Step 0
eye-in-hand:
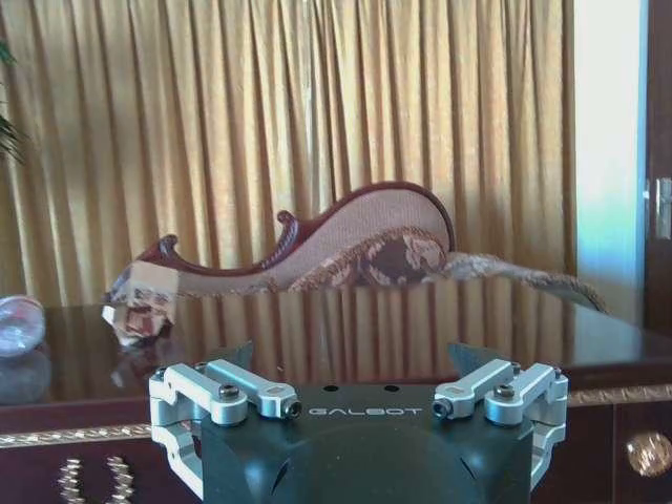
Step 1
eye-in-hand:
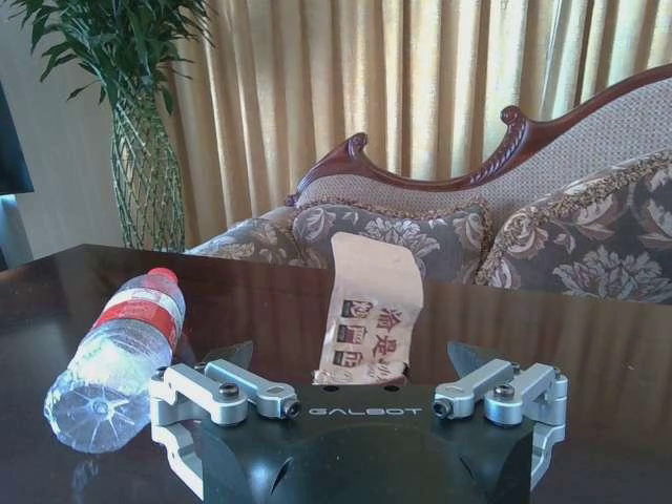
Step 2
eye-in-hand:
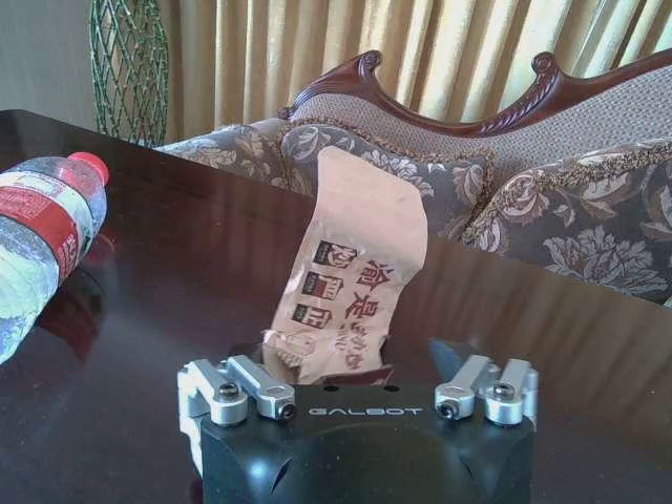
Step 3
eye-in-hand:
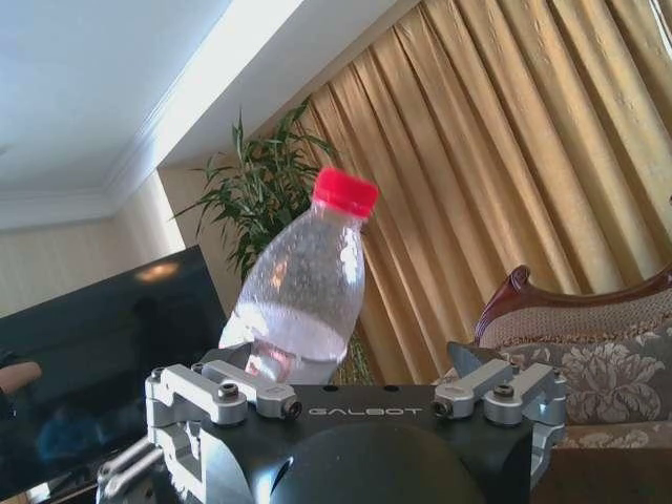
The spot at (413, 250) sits two hundred fifty-two centimetres from the camera.
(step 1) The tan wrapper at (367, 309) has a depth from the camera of twenty-eight centimetres.
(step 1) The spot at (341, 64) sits two hundred nine centimetres from the camera.
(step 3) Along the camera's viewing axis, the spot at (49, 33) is one hundred sixty-four centimetres out.
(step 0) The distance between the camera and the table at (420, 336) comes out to fifty-one centimetres.
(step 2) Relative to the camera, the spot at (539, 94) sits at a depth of one hundred thirty-one centimetres.
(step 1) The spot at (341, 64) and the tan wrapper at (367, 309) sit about two hundred seven centimetres from each other.
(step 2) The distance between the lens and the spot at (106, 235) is thirty-one centimetres.
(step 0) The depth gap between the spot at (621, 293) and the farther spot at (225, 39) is fifty-two centimetres.
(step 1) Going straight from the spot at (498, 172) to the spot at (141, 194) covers one hundred fifty-four centimetres.
